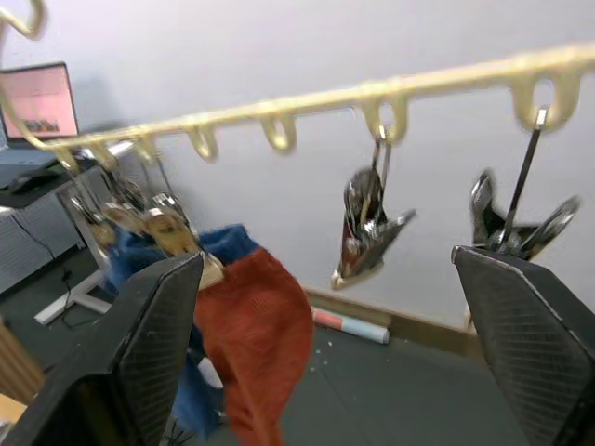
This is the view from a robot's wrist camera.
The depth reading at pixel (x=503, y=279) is 8 centimeters.
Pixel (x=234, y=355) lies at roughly 20 centimeters from the camera.
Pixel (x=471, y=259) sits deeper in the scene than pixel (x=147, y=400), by 3 centimeters.
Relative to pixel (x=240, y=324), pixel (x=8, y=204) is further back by 62 centimeters.
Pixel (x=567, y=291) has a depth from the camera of 7 centimeters.
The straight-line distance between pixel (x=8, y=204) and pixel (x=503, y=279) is 102 centimeters.
